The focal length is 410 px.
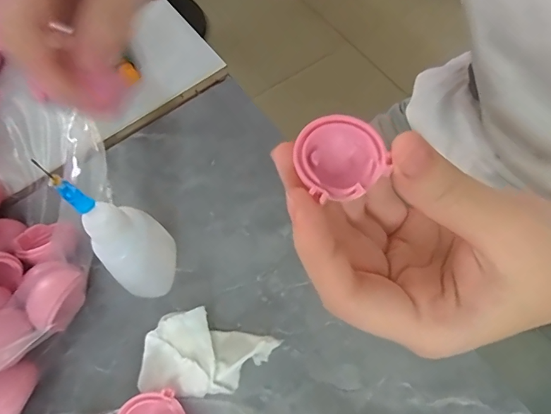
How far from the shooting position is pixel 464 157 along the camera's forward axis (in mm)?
351

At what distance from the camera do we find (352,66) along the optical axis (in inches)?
18.58

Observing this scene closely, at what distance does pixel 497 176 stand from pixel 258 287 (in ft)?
0.75

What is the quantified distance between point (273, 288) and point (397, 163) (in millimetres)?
102

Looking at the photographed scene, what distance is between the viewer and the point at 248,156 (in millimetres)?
242

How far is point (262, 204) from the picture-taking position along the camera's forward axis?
0.23 metres

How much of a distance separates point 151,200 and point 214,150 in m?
0.05

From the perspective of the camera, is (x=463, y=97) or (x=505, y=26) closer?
(x=505, y=26)

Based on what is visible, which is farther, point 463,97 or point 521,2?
point 463,97

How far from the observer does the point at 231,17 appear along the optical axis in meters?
0.39

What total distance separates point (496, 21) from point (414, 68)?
23.2 cm

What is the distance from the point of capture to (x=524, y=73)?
248 millimetres

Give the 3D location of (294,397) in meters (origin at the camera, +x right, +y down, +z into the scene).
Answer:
(0.009, 0.086, 0.184)

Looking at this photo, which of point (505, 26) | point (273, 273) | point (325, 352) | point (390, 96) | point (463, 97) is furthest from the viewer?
point (390, 96)

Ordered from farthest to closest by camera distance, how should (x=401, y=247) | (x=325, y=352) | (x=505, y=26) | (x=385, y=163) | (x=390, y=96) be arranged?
(x=390, y=96) > (x=505, y=26) > (x=325, y=352) > (x=401, y=247) > (x=385, y=163)

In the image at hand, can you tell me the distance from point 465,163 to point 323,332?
23.0cm

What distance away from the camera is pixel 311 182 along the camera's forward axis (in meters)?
0.13

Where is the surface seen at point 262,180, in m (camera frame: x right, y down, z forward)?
(-0.007, -0.015, 0.234)

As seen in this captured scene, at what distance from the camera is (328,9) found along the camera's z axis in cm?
43.9

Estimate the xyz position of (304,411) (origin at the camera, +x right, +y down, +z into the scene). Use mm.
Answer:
(13, 90, 181)

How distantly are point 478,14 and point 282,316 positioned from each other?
0.23m

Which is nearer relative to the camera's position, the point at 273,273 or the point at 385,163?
the point at 385,163

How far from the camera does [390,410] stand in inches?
7.00
